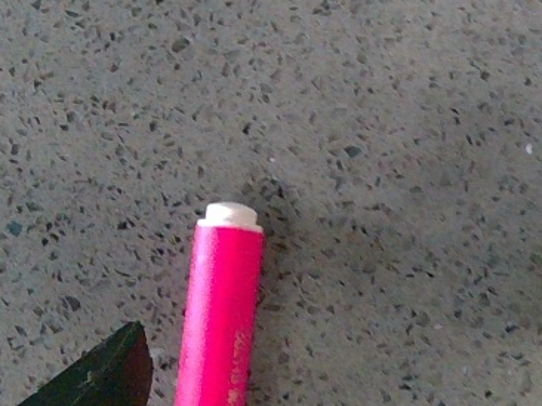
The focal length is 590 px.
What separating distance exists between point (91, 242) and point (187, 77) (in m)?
0.046

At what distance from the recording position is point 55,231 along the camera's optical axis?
147mm

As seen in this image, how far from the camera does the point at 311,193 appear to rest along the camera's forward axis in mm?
140

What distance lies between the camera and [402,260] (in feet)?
0.442

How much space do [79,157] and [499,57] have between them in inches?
4.14

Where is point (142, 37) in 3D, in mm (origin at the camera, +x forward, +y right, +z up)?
(152, -32, 41)

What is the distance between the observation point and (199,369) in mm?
126

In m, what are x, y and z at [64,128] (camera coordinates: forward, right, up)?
(0.150, -0.050, 0.018)

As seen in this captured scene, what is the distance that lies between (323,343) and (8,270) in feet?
0.253

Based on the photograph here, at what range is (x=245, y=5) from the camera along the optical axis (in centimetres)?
14.9

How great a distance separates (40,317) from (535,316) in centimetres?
11.5

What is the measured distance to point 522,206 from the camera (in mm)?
132

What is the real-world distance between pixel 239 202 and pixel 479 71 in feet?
0.216

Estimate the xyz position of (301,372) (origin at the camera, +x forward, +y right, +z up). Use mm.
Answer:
(134, 7, -39)

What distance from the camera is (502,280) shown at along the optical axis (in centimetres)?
13.1

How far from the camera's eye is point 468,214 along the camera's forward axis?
0.134 metres

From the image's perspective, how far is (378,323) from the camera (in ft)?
0.438

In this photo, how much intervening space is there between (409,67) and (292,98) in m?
0.029
